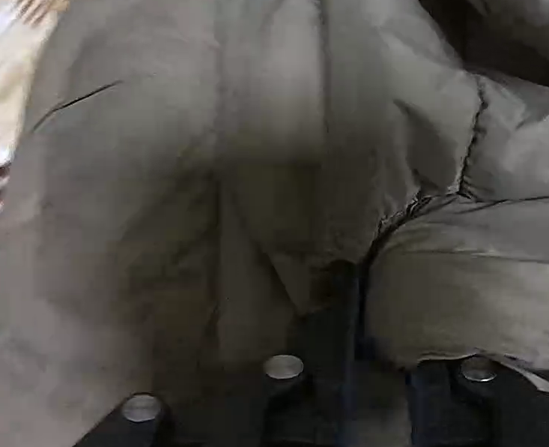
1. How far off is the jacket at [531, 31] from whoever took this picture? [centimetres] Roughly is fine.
10
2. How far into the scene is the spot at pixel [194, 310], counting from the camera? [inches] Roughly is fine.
6
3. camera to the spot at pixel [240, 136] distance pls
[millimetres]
142
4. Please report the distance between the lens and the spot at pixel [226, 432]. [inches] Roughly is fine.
3
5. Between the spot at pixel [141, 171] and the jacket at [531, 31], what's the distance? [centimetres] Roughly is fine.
13
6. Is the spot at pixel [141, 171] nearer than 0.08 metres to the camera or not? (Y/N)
N.
